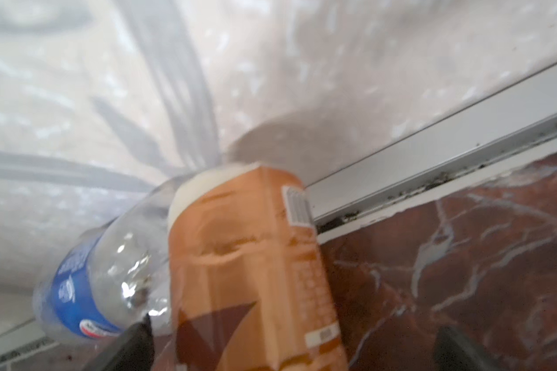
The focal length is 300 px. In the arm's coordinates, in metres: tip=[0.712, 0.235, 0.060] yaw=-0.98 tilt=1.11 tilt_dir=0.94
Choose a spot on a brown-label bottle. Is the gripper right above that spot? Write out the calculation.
Brown-label bottle: pixel (252, 290)
Spot straight below the gripper: (286, 337)
Gap right in the image ≈ 0.004 m
Gap up in the image ≈ 0.011 m
Image right, in the arm's axes = (cos(yaw), sin(yaw)) = (cos(-0.98), sin(-0.98)) = (0.557, -0.830)
Image up, in the arm's axes = (-sin(yaw), cos(yaw)) = (0.830, 0.557)
Move = gap right * image right + gap up * image up = 0.004 * (0.557, -0.830) + 0.011 * (0.830, 0.557) = (0.011, 0.003) m
Goal = tip + move = (0.712, 0.235) + (0.011, 0.003) = (0.723, 0.238) m
Distance to move = sqrt(0.011^2 + 0.003^2) = 0.011 m
Lined up (within 0.02 m)? 0.011 < 0.02, so yes
